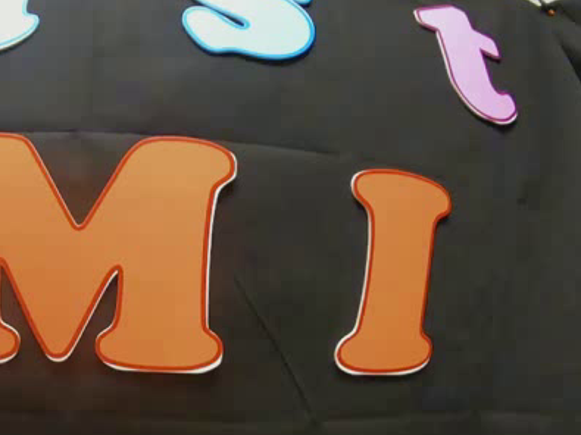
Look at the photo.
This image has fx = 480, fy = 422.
Q: distance between point (59, 88) and point (103, 46)? I need it in inches. No need to be exact. Tell me briefly.

As the crow flies, point (59, 88) to point (103, 46) is 4in.

So how far away from us is point (0, 185) in this picture? I need it in inches. No need to be exact. Tell me briefly.

Along the camera's viewing axis, point (0, 185) is 19in out.

What's the distance from my viewpoint to point (424, 281)? I need it in inches. No need to be exact. Tell me briefly.

Measured from the camera, point (424, 281) is 25in away.

what is distance of point (344, 74) to the camera
I need it in inches. No need to be exact. Tell me briefly.

The range from the camera to point (344, 74) is 27in.

From where this photo was taken, how far away is point (356, 77)? I need it in inches. No need to be exact. Tell me briefly.

Measured from the camera, point (356, 77) is 27in away.

Is the separation between point (322, 112) and the camera under 15in? Return a boolean.

false

If I'm looking through this camera, how far away is point (59, 88)? I need it in inches. No need to be exact. Answer in a sentence.

Relative to the camera, point (59, 88) sits at a depth of 21in.

How far would I have to move to get from point (0, 185) to point (344, 74) in a straight line? I need it in inches. No need to be exact. Tell me briefly.

The Euclidean distance from point (0, 185) to point (344, 74) measures 20in.

